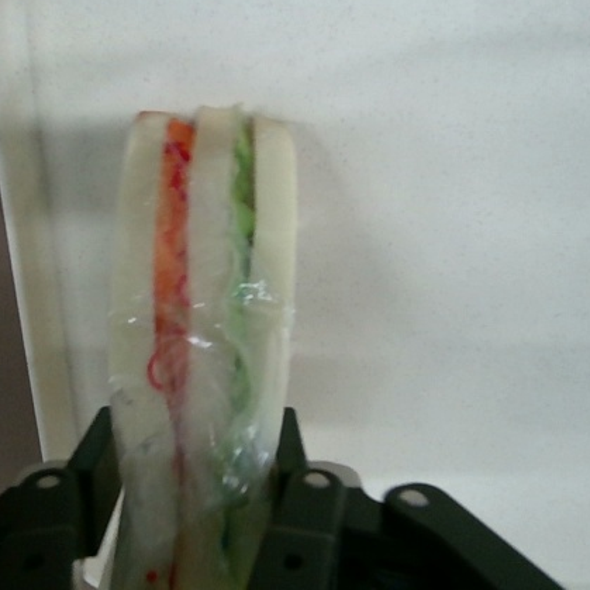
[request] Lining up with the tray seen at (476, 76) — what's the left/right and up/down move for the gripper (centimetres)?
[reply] right by 8.2 and up by 10.6
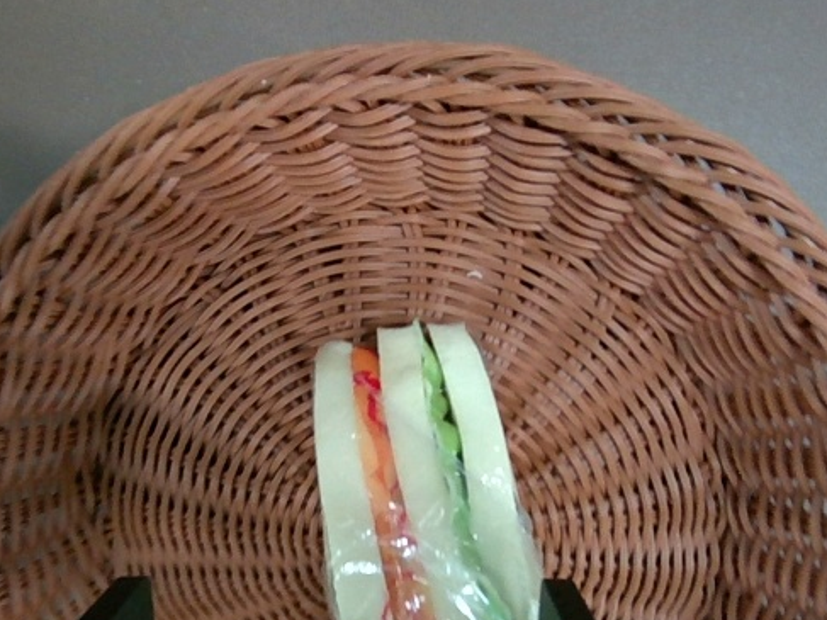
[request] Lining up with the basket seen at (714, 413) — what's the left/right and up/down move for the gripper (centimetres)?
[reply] right by 11.3 and up by 3.3
